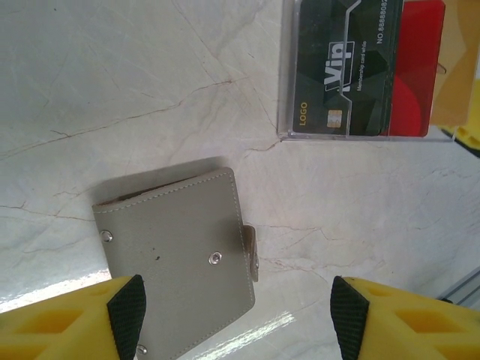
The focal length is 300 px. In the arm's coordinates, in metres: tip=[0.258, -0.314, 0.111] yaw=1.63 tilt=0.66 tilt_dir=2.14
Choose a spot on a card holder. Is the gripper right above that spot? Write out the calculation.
Card holder: pixel (172, 255)
Where the gripper would land: (155, 229)
Gap right in the picture ≈ 0.009 m
Gap up in the picture ≈ -0.017 m
Picture right, in the arm's axes = (cos(yaw), sin(yaw)) = (cos(1.63), sin(1.63)) = (-0.059, 0.998)
Picture up, in the arm's axes = (-sin(yaw), cos(yaw)) = (-0.998, -0.059)
Move = gap right × picture right + gap up × picture up = 0.009 × (-0.059, 0.998) + (-0.017) × (-0.998, -0.059) = (0.016, 0.010) m
Target = tip + move = (0.258, -0.314) + (0.016, 0.010) = (0.274, -0.304) m
Length of the move = √(0.016² + 0.010²) = 0.019 m
Lined up (within 0.02 m)? 0.019 < 0.02, so yes
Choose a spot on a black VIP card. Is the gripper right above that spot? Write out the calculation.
Black VIP card: pixel (352, 67)
Where the gripper would land: (155, 229)
Gap right in the picture ≈ 0.122 m
Gap up in the picture ≈ 0.091 m
Picture right, in the arm's axes = (cos(yaw), sin(yaw)) = (cos(1.63), sin(1.63)) = (-0.059, 0.998)
Picture up, in the arm's axes = (-sin(yaw), cos(yaw)) = (-0.998, -0.059)
Move = gap right × picture right + gap up × picture up = 0.122 × (-0.059, 0.998) + 0.091 × (-0.998, -0.059) = (-0.098, 0.116) m
Target = tip + move = (0.258, -0.314) + (-0.098, 0.116) = (0.160, -0.198) m
Length of the move = √((-0.098)² + 0.116²) = 0.152 m
Lined up (within 0.02 m)? 0.152 ≥ 0.02, so no
